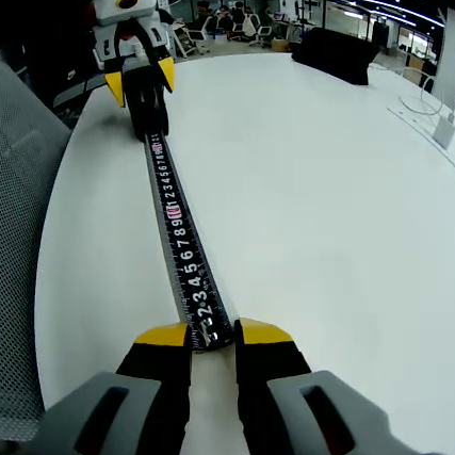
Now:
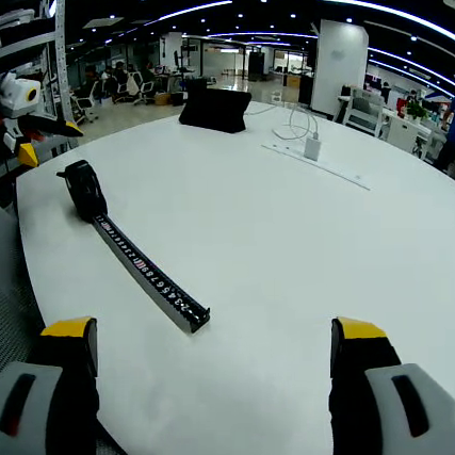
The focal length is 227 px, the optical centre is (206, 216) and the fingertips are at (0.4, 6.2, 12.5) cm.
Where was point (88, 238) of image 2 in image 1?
[137, 165]
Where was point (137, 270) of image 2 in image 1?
[165, 220]
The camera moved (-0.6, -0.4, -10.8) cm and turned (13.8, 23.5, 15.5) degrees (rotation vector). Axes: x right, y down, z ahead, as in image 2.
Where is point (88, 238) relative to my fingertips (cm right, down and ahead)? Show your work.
In image 1: (137, 165)
Lens distortion: too large to triangulate
Depth ≈ 30.2 cm
Right of the camera ≈ -17.4 cm
Down from the camera ≈ 3.2 cm
From the fingertips = (right, down, depth) - fingertips = (-17.4, 3.2, 30.2) - (0.4, 6.2, 12.5) = (-17.8, -3.0, 17.7) cm
Between the fingers? no
